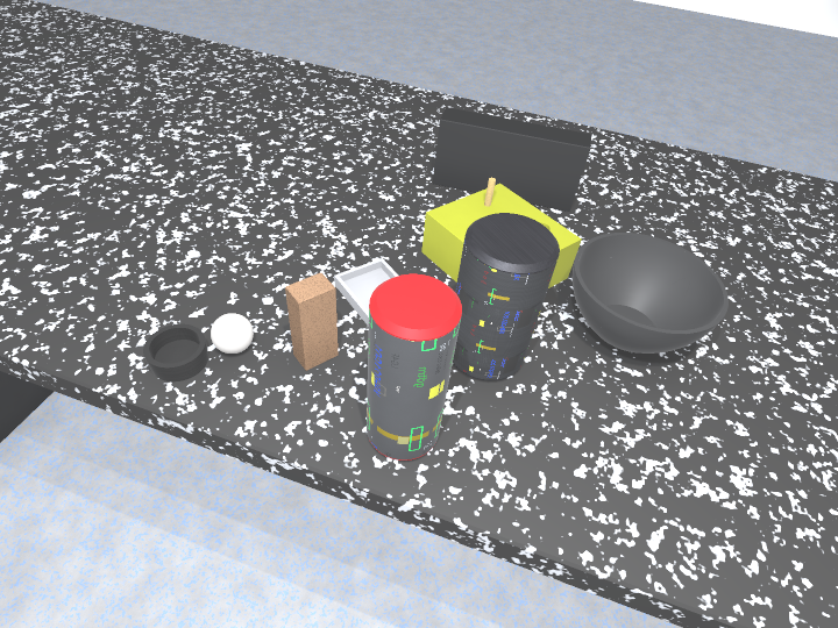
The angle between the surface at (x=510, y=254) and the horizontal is 0°.
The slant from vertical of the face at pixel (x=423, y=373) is 0°.
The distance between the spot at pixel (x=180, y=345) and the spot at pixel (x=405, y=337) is 9.2 inches.
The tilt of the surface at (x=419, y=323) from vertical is 88°.
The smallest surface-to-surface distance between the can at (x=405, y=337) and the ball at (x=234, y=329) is 4.5 inches.
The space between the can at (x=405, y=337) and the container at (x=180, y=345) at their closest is 5.4 inches.
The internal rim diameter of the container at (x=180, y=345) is 1.4 inches.
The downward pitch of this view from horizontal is 45°.
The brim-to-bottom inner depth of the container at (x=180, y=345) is 0.5 inches.
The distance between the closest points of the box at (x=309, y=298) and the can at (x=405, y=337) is 2.4 inches.
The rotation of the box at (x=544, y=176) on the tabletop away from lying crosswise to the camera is 14°.
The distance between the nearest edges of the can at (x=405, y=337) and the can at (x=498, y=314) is 1.8 inches.
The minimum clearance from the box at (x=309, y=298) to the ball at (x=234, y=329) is 1.3 inches.
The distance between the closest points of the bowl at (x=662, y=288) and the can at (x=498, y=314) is 1.6 inches.
